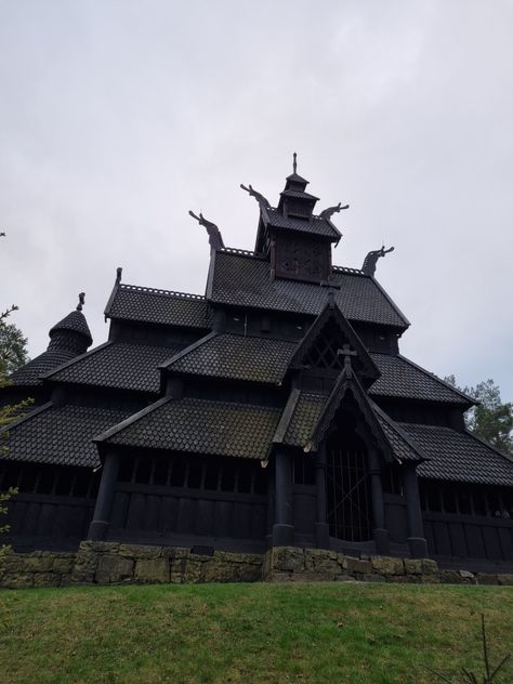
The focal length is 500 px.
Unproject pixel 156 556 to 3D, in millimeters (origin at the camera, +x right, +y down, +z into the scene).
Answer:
(-2862, 6143, 14273)

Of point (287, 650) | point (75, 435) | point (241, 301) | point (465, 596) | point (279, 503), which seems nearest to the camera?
point (287, 650)

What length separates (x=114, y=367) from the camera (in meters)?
20.2

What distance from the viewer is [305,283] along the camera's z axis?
26.6m

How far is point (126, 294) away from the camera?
24203 mm

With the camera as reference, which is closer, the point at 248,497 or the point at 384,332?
the point at 248,497

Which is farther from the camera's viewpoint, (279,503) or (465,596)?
(279,503)

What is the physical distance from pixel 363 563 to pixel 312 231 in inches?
744

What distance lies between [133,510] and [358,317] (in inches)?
549

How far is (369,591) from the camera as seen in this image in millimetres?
11188

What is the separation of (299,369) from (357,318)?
7452 mm

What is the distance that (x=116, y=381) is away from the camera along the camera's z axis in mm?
19375

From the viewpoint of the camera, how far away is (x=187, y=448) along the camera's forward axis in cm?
1554

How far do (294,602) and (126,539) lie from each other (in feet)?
20.3

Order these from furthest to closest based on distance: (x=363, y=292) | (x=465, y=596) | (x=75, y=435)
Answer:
(x=363, y=292), (x=75, y=435), (x=465, y=596)

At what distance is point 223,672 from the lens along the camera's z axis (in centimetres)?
764

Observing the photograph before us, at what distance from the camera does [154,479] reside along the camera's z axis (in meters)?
15.7

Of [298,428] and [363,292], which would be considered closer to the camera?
[298,428]

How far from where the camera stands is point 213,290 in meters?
23.1

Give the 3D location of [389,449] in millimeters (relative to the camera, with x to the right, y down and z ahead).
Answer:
(3990, 3241, 15023)

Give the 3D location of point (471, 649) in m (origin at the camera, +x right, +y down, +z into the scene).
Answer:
(3.65, 5.23, 8.48)

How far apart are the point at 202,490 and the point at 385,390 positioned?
28.7 feet

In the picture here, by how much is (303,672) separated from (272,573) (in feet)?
18.7
